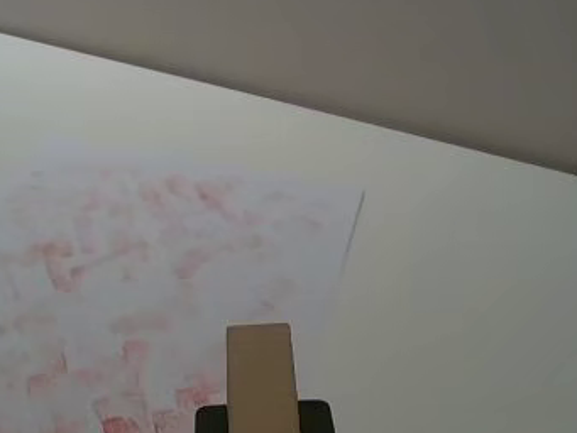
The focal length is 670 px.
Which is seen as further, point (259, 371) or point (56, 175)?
point (56, 175)

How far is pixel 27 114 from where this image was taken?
457mm

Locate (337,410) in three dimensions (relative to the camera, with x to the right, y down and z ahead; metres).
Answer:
(0.020, 0.079, 0.268)

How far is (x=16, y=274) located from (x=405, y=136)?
0.28 metres

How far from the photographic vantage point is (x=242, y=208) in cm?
38.2

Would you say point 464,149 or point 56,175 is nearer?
point 56,175

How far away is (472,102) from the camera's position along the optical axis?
1.485ft

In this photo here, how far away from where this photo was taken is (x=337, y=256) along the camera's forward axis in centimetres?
35.3

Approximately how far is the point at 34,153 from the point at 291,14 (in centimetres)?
19.9

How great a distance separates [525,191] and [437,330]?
149mm

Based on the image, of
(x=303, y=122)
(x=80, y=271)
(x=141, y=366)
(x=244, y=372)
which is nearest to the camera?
(x=244, y=372)

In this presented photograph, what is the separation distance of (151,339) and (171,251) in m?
0.06

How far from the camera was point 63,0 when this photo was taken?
54.2 cm

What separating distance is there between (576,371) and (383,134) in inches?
8.71

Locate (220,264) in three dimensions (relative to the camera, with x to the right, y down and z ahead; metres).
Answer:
(-0.035, 0.025, 0.338)

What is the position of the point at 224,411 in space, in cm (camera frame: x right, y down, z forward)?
(-1.6, 4.9, 16.5)

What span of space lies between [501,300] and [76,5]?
15.95 inches

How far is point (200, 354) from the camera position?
287 millimetres

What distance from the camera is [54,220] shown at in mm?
358

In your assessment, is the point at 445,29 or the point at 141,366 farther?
the point at 445,29

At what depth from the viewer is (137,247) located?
34.4 centimetres

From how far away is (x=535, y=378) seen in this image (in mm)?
292

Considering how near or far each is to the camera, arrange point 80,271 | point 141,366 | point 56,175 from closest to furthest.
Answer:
1. point 141,366
2. point 80,271
3. point 56,175
